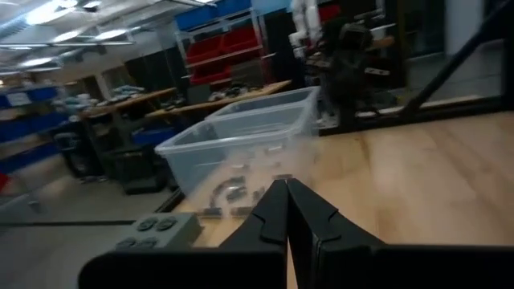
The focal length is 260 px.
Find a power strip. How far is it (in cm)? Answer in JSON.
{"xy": [152, 229], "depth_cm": 41.0}
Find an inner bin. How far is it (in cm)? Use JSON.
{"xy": [233, 148], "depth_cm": 40.7}
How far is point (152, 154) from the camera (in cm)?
271.5
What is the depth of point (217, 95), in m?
2.81
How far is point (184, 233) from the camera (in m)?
0.40
